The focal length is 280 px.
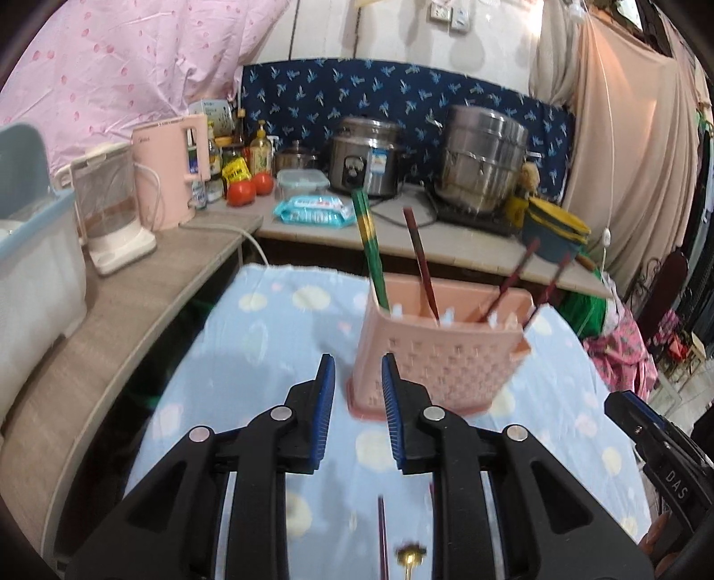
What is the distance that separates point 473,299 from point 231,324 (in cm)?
31.2

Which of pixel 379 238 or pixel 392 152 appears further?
pixel 392 152

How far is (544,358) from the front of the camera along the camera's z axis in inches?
15.19

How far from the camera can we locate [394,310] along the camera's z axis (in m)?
0.264

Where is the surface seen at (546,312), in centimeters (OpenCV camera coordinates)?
(42.2, 5.2, 50.7)

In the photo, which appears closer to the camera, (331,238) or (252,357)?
(252,357)

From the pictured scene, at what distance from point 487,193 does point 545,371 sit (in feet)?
1.796

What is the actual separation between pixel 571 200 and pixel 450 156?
0.663 m

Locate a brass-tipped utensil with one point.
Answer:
[411, 558]

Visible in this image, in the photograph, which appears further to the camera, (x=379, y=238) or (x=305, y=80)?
(x=305, y=80)

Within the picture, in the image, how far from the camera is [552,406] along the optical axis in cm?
30.0

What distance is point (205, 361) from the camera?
0.297 metres

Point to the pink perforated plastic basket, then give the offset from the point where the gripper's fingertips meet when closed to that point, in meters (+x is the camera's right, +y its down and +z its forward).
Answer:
[440, 353], offset (0.070, 0.019, 0.090)

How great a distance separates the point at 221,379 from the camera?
28.1cm

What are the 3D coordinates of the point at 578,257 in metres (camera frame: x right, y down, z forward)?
(0.794, -0.114, 0.746)

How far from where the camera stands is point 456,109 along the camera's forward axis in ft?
2.104

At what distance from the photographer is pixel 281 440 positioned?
2.67 inches

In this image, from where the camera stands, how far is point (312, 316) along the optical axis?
0.397m

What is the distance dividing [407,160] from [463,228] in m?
0.457
